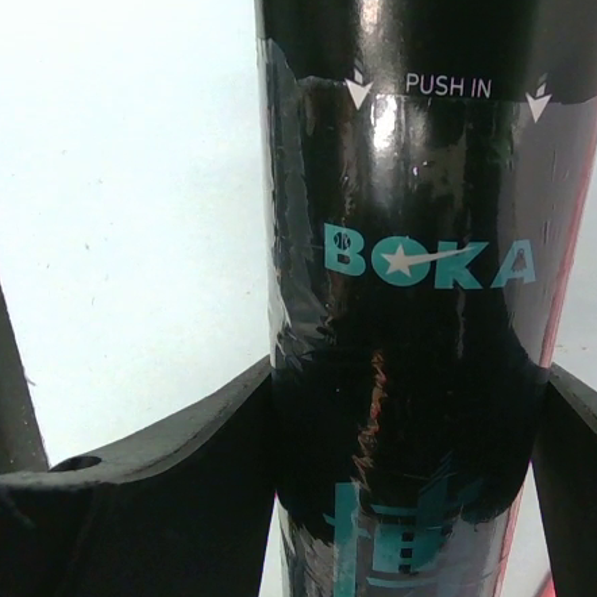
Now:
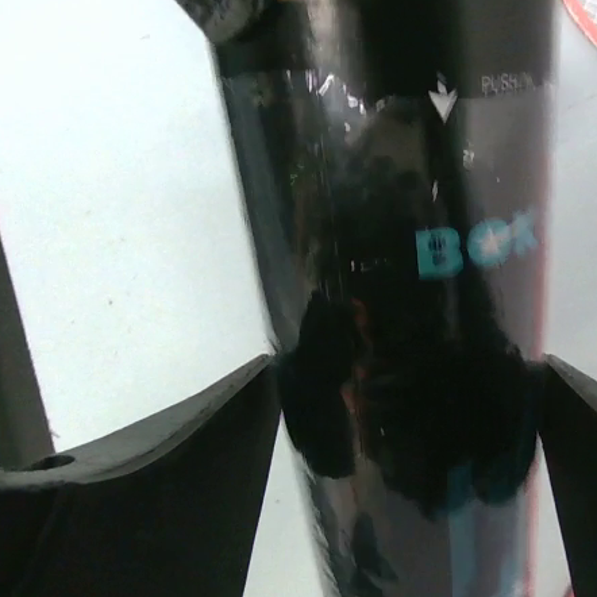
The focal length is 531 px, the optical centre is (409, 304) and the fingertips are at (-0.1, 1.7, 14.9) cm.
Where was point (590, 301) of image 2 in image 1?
[596, 260]
